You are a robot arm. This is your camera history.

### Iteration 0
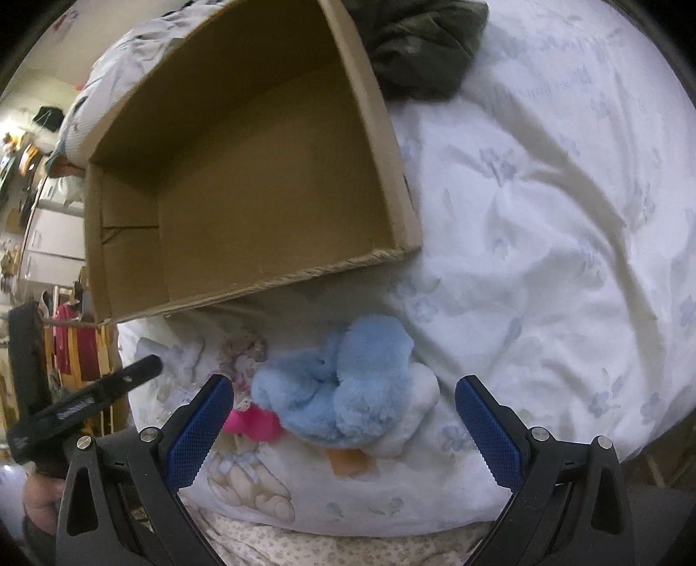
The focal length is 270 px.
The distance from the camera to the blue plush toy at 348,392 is 0.12 meters.

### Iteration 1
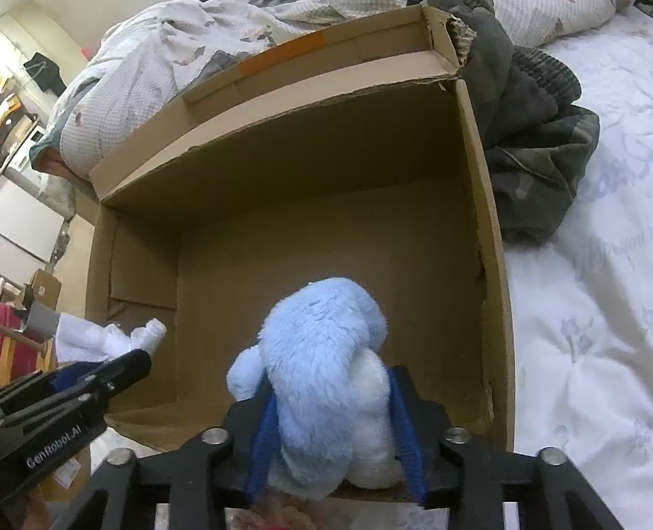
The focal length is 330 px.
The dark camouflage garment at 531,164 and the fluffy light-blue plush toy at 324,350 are 0.19 meters apart.
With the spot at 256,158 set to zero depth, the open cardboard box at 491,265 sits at -0.08 meters.
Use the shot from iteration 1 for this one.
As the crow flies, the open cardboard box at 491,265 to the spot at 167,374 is 0.29 meters.
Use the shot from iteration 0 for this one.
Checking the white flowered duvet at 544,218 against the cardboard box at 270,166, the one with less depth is the white flowered duvet.
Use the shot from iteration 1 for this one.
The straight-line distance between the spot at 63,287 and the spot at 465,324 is 2.38 meters.
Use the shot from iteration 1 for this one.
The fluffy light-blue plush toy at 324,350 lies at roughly 0.10 meters from the camera.
